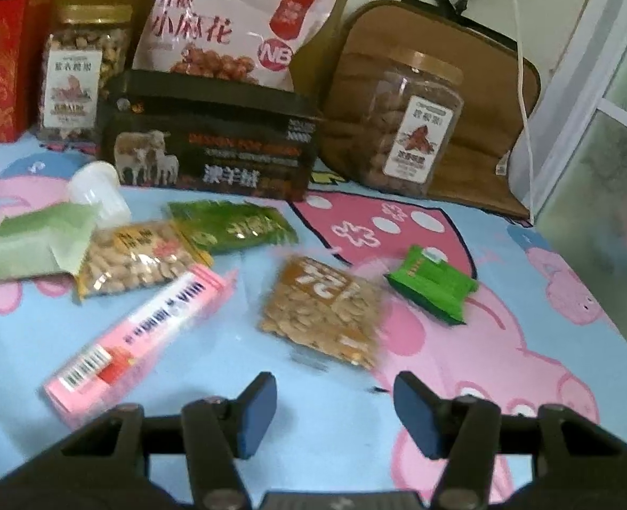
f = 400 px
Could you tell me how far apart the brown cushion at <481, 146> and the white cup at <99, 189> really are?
0.608 m
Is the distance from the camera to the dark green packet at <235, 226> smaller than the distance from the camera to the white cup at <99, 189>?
no
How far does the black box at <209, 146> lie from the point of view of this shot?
0.326 m
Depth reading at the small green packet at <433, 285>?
0.305 m
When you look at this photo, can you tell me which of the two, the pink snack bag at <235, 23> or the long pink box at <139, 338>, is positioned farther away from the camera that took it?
the pink snack bag
